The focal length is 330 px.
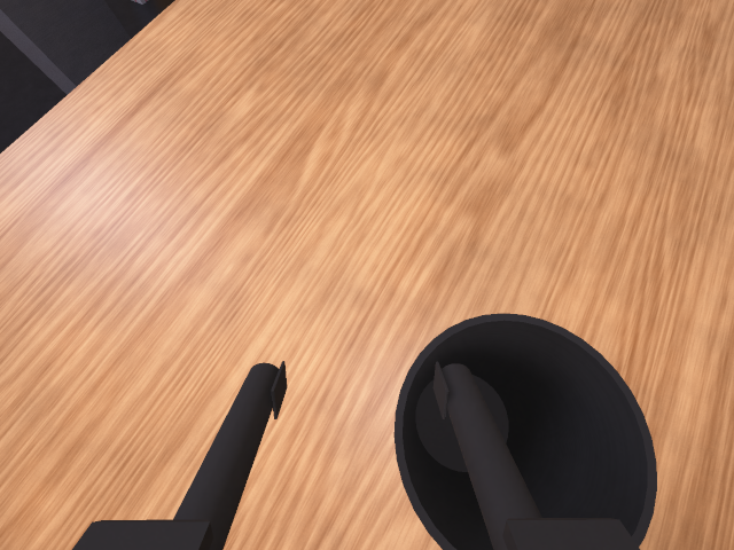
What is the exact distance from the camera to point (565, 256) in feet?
0.789

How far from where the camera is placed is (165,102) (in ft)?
1.023

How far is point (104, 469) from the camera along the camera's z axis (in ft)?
0.671

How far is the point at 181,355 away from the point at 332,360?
0.344 feet

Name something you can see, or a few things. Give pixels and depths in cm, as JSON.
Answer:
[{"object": "cup", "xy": [541, 422], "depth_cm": 16.9}]

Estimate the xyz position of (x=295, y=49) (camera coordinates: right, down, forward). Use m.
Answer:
(-0.072, -0.227, 0.330)

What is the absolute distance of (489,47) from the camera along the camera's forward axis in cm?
31.9

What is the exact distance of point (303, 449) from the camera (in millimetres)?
203

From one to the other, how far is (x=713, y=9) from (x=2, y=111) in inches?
100.12

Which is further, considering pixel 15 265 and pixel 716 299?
pixel 15 265

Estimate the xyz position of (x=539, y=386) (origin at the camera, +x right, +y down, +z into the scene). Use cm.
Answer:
(8.6, 5.6, 16.4)

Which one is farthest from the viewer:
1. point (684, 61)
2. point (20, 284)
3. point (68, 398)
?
point (684, 61)

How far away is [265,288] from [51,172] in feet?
0.759

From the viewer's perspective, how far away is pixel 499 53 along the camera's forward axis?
0.316m

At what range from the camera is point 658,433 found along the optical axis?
7.80 inches

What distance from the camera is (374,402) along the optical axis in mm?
211

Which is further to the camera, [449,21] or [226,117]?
[449,21]

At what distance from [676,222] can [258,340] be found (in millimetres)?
320
